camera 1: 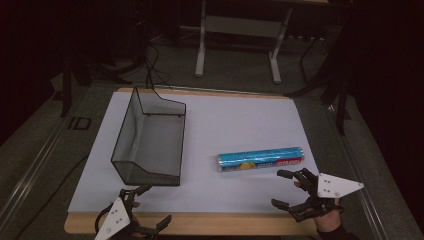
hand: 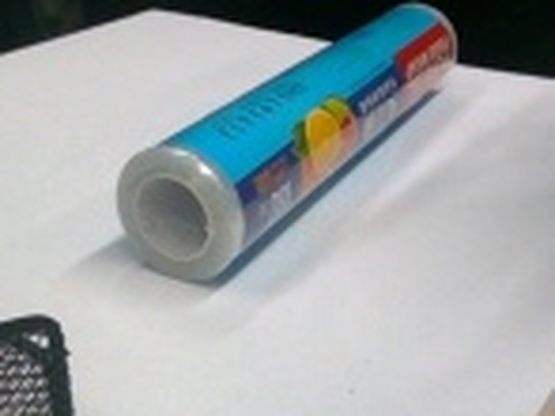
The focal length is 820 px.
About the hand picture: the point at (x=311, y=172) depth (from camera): 376 millimeters
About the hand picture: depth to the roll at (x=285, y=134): 361 millimeters
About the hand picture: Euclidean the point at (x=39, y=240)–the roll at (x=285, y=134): 125 millimeters
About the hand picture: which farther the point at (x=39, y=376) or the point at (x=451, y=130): The point at (x=451, y=130)
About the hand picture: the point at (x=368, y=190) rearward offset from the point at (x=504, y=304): 94 millimeters
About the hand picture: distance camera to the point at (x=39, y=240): 378 millimeters
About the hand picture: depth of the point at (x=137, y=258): 362 millimeters
